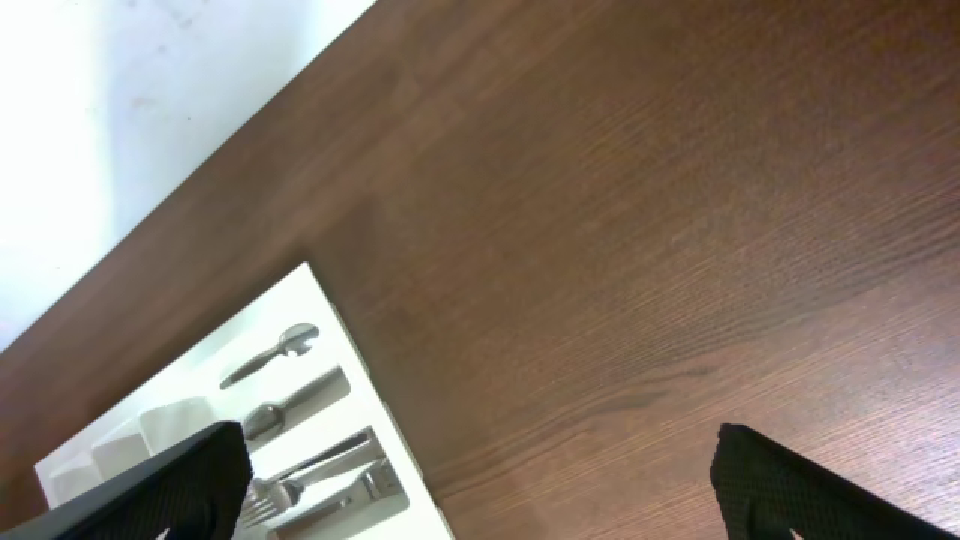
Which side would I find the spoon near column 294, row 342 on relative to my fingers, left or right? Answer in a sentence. From the hand's current position, the spoon near column 294, row 342 is to the left.
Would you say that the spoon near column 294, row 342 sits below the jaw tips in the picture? No.
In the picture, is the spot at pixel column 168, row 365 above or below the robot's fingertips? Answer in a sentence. In the picture, the spot at pixel column 168, row 365 is above the robot's fingertips.
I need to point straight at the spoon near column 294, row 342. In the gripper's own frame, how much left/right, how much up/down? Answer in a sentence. The alignment correction needed for the spoon near column 294, row 342 in gripper coordinates is 17.6 centimeters left and 18.7 centimeters down.
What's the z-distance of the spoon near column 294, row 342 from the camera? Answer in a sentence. The spoon near column 294, row 342 sits 46.5 centimeters from the camera.
